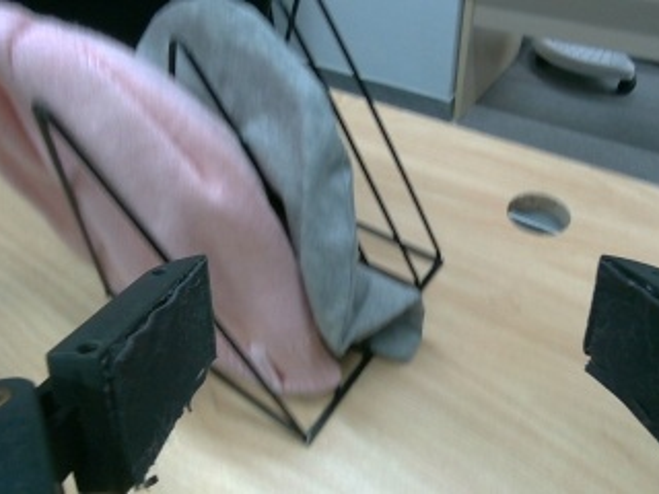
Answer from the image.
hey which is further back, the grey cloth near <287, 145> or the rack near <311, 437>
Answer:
The rack.
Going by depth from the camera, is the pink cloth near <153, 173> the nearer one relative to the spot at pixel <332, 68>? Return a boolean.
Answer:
True
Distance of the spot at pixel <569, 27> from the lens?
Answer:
1137 millimeters.
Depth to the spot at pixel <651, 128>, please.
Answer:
1375 millimeters.
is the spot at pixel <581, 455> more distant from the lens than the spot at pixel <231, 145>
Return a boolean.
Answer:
True
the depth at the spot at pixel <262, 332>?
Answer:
229 millimeters.
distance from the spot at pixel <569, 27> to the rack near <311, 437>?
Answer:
1296 millimeters.
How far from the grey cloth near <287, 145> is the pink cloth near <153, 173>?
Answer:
58 millimeters.
